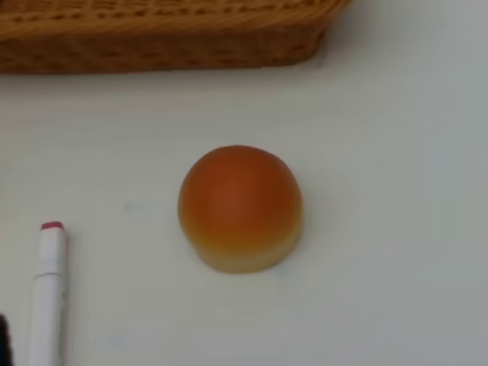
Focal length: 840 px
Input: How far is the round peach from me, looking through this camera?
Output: Approx. 40.8 cm
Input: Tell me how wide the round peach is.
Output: Approx. 6.2 cm
